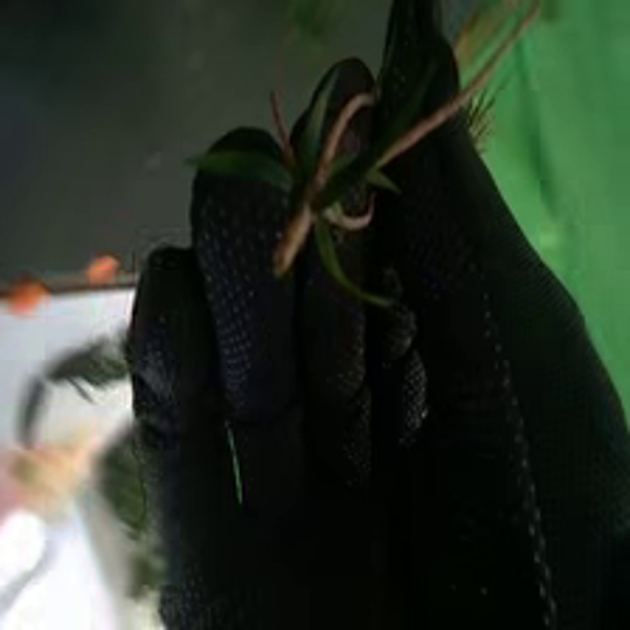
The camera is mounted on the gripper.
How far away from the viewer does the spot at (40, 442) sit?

Approx. 258 mm.

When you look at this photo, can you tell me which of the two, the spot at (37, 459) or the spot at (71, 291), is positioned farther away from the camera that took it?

The spot at (37, 459).

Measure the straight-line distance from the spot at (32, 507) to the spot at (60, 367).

Approx. 162 mm.

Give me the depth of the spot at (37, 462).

Approx. 263 mm.

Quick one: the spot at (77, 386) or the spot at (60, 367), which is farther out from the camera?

The spot at (77, 386).

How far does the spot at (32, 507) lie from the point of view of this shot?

Approx. 293 mm.

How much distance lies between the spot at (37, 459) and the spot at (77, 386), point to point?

Approx. 70 mm.

